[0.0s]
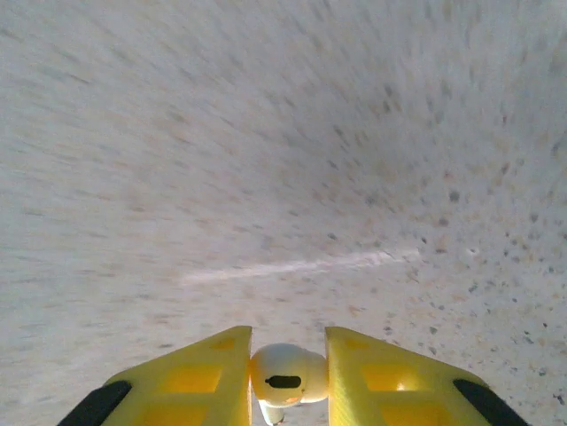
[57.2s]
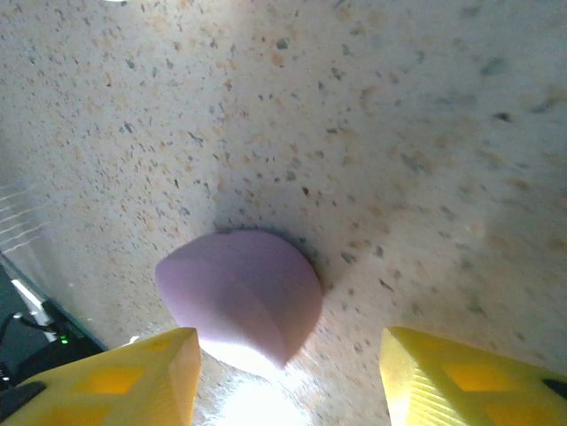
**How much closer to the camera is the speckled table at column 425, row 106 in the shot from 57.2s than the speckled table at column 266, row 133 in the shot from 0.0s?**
6 centimetres.

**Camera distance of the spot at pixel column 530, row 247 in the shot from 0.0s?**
12 centimetres.

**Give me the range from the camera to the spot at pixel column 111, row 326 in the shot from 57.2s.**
31 centimetres.

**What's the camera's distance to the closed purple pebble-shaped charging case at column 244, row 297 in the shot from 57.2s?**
9 centimetres.

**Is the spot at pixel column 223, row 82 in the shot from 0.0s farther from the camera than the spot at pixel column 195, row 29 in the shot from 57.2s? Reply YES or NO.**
YES.

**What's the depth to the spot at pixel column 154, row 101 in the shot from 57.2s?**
11 centimetres.

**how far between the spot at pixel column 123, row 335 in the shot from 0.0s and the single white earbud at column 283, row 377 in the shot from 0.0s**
12 centimetres.

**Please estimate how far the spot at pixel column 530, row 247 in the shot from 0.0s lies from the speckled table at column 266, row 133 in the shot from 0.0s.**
10 centimetres.

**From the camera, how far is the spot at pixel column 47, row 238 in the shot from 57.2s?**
31 centimetres.

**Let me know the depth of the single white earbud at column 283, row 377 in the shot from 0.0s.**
8 centimetres.

